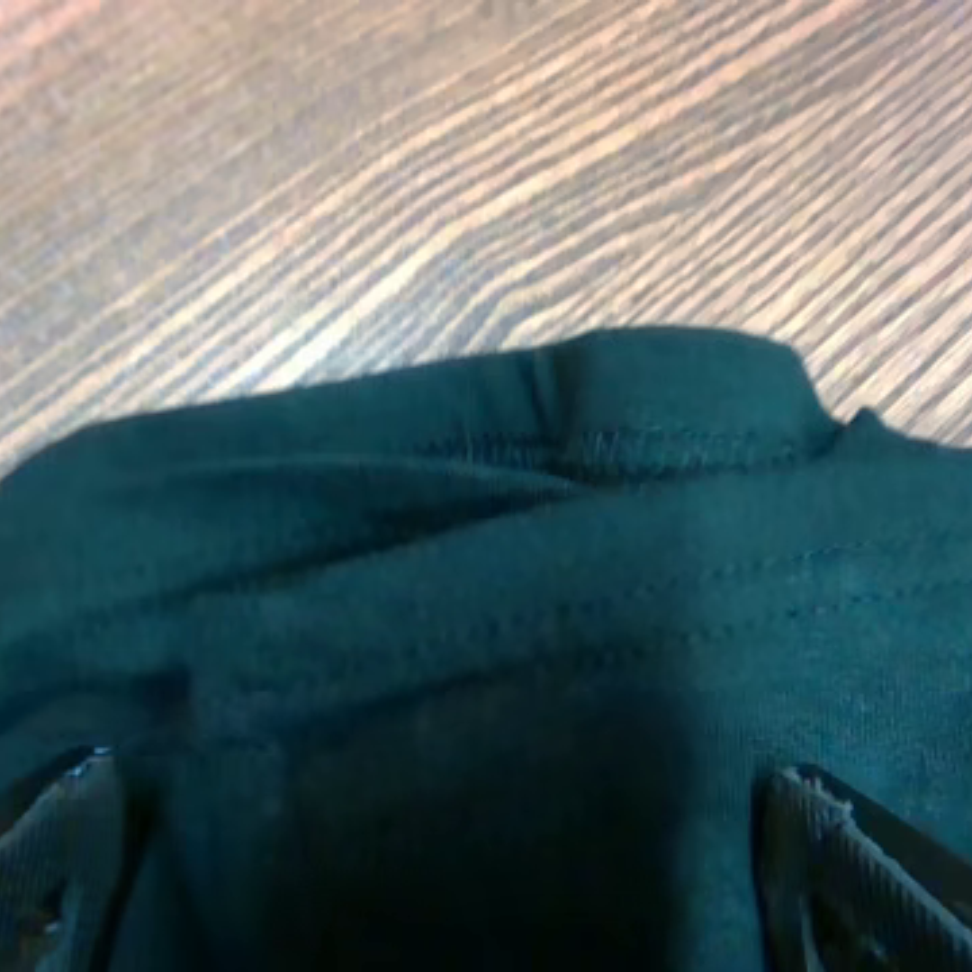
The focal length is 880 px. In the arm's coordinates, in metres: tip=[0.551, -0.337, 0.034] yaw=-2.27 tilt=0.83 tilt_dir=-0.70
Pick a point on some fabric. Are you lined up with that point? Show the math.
Fabric: at (449, 608)
Spot straight below the gripper: (439, 800)
Error right in the picture ~ 0.001 m
Error up in the picture ~ 0.020 m
Picture right, in the arm's axes = (cos(yaw), sin(yaw)) = (cos(-2.27), sin(-2.27)) = (-0.644, -0.765)
Picture up, in the arm's axes = (-sin(yaw), cos(yaw)) = (0.765, -0.644)
Move = error right * picture right + error up * picture up = 0.001 * (-0.644, -0.765) + 0.020 * (0.765, -0.644) = (0.015, -0.014) m
New position = tip + move = (0.551, -0.337) + (0.015, -0.014) = (0.566, -0.351) m
Distance to move = sqrt(0.015**2 + (-0.014)**2) = 0.021 m
Lined up (within 0.02 m)? 0.021 >= 0.02, so no
